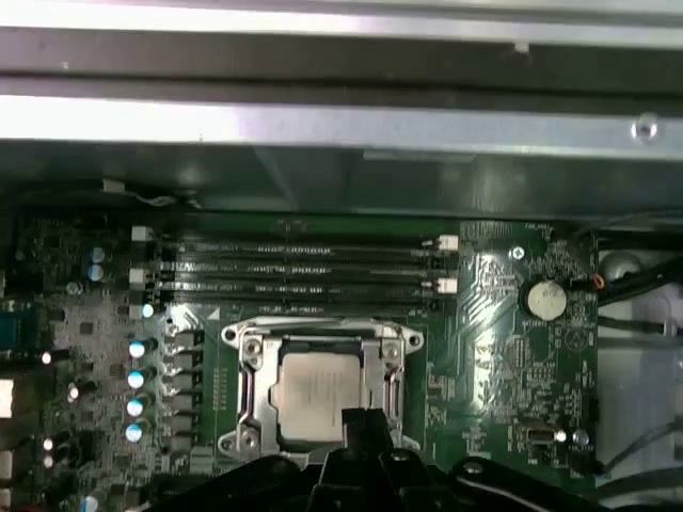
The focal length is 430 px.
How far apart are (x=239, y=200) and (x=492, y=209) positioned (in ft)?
0.38

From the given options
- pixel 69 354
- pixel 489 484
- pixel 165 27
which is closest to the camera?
pixel 165 27

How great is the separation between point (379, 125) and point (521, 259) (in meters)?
0.17

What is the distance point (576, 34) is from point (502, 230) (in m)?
0.16

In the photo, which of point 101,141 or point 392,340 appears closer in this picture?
point 101,141

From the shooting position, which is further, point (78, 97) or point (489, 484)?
point (489, 484)

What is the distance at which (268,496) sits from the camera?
0.10 meters

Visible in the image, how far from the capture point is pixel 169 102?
6.9 centimetres

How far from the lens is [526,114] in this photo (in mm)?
69

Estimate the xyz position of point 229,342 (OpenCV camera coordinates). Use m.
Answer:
(-0.055, 0.042, 0.215)

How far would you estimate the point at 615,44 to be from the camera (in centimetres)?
6.8

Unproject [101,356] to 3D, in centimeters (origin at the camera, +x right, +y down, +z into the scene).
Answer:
(-12.2, 4.9, 21.5)

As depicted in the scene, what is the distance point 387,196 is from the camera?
171 millimetres

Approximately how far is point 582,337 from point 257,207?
0.18m

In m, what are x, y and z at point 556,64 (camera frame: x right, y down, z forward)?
(0.035, -0.032, 0.068)

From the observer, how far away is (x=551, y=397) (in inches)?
8.56

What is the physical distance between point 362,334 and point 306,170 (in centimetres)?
10.4

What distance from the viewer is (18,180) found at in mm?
158

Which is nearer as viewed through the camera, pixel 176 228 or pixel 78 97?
pixel 78 97

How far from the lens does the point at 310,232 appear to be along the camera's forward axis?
0.22m

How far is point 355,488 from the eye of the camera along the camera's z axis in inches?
3.64

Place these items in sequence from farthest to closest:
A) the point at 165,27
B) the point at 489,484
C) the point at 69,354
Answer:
the point at 69,354 → the point at 489,484 → the point at 165,27

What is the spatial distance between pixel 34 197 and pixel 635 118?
20.6 centimetres
